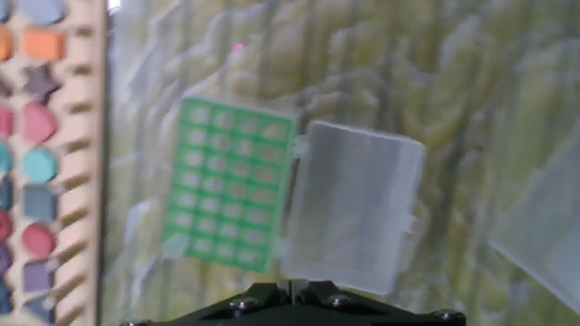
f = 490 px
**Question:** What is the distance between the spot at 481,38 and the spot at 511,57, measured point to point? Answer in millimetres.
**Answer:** 25 mm

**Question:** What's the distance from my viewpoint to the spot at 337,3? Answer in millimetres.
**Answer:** 341 mm

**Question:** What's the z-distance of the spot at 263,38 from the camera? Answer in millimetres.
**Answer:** 352 mm

